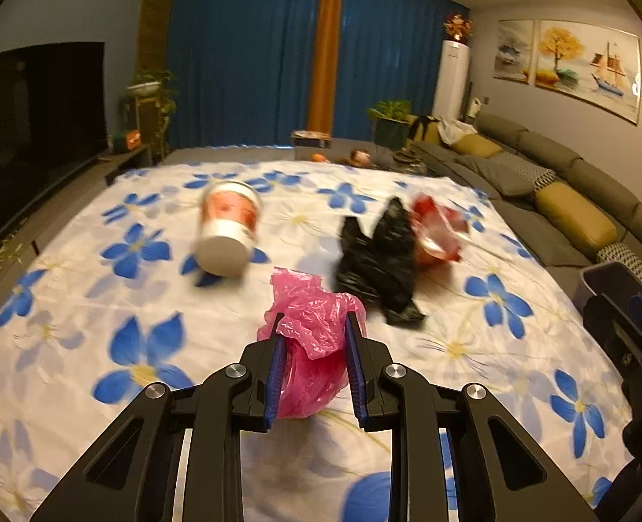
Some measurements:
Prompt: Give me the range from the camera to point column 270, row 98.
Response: 256.0 cm

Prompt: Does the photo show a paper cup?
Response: Yes

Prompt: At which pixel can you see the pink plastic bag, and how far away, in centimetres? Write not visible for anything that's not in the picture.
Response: column 315, row 350, 9.4 cm

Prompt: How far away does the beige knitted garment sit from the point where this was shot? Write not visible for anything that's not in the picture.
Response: not visible

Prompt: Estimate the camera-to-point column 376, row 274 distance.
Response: 22.8 cm

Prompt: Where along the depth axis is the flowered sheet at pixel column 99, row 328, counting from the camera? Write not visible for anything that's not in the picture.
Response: 17.1 cm

